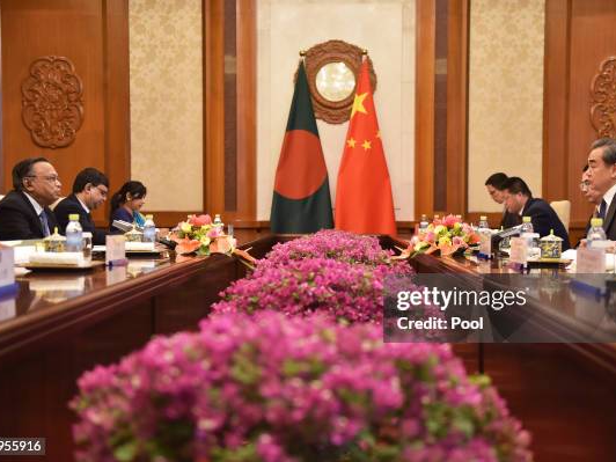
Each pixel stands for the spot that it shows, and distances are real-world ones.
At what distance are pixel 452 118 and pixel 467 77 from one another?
41cm

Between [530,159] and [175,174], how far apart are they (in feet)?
10.8

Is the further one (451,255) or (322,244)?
(451,255)

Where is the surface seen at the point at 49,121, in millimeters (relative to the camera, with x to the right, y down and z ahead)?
(-2412, -1026, 6926)

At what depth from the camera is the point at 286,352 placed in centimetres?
66

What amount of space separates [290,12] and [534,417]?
233 inches

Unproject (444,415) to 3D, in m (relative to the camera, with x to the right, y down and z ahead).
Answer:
(0.13, 0.18, 0.71)

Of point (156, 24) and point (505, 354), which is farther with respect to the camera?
point (156, 24)

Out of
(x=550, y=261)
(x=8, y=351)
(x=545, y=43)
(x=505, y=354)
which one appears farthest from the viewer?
(x=545, y=43)

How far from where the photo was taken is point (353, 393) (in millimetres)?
642

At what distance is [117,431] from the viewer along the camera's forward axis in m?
0.70

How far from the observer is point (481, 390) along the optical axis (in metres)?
0.79

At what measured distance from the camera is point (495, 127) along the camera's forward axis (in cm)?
680

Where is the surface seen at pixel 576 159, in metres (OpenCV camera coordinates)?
(2.46, -0.66, 6.73)

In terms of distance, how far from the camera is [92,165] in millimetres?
6907

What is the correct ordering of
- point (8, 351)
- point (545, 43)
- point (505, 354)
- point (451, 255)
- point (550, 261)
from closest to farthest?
1. point (8, 351)
2. point (505, 354)
3. point (550, 261)
4. point (451, 255)
5. point (545, 43)

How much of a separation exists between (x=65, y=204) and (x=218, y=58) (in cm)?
271

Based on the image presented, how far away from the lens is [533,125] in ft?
22.2

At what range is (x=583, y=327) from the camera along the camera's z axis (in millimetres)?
1308

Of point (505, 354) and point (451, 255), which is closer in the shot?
point (505, 354)

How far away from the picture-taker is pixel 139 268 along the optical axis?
2782 millimetres

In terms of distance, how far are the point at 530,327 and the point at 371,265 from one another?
1.09 meters

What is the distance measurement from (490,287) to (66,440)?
121 centimetres
